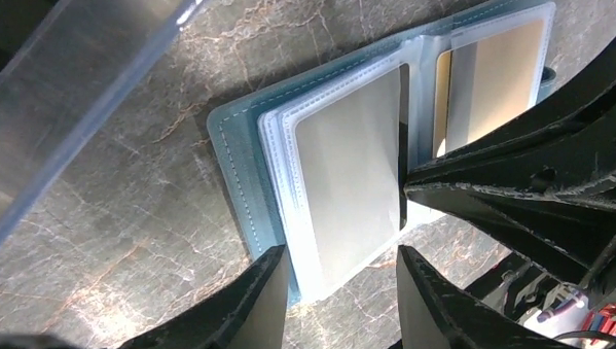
Between the spot at pixel (75, 9) and the spot at pixel (63, 258), the greater distance from the camera belongs to the spot at pixel (63, 258).
As far as I can tell, the spot at pixel (154, 91) is 12.8 cm from the camera.
As for the spot at pixel (437, 333) and the spot at pixel (66, 284), the farther away is the spot at pixel (66, 284).
The camera is separated from the spot at pixel (299, 308) by 21.1 cm.
The Euclidean distance from the spot at pixel (66, 284) to the spot at pixel (267, 161) measures 7.3 cm.
